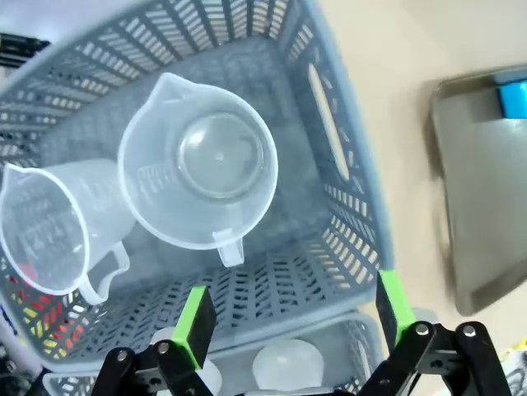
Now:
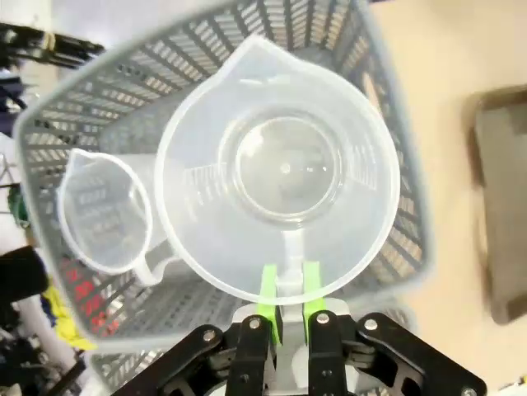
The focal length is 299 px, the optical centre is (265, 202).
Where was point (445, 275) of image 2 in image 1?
[405, 269]
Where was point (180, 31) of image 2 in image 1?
[110, 30]
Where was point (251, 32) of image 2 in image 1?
[187, 25]
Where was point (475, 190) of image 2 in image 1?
[433, 182]
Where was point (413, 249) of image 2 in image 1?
[368, 252]
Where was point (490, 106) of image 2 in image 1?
[447, 94]
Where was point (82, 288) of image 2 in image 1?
[30, 309]
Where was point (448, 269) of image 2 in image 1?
[407, 263]
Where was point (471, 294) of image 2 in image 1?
[433, 286]
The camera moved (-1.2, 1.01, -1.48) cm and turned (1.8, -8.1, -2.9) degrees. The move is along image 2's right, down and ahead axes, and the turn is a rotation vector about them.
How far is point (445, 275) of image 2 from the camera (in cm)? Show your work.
In image 1: (405, 269)
Lens distortion: too large to triangulate
Depth by eye ≈ 30.2 cm
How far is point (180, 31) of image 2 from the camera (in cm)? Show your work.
In image 1: (110, 30)
Lens distortion: too large to triangulate
Depth by eye ≈ 17.9 cm
